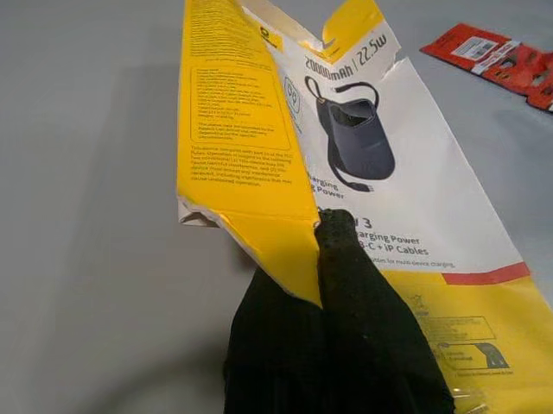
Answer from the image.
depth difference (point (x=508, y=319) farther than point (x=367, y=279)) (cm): 4.1
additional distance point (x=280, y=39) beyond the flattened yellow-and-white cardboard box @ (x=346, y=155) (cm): 3.9
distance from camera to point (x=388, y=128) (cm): 17.6
